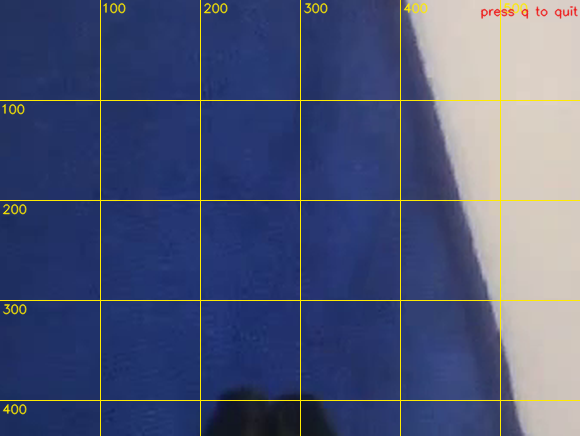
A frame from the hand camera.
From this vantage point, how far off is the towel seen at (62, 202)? 0.159 m.
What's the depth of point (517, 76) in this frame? 0.165 m.
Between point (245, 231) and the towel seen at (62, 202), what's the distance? 0.035 m.
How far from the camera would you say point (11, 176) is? 0.158 m.
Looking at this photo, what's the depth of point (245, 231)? 0.160 m.
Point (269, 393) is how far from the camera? 0.161 m.
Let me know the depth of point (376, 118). 0.161 m.
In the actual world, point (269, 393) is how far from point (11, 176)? 0.064 m.
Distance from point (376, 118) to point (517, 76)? 0.029 m.
